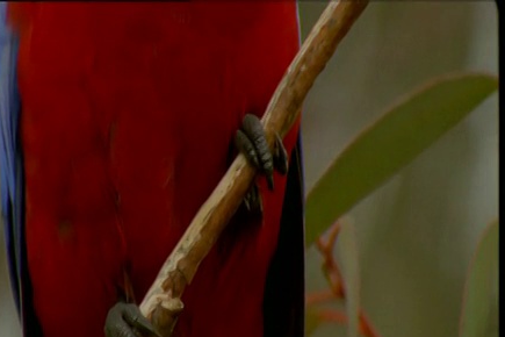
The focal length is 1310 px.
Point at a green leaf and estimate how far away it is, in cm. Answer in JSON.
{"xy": [391, 145], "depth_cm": 37.7}
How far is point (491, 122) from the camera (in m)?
0.390
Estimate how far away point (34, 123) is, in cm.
35.7
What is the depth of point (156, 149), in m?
0.354
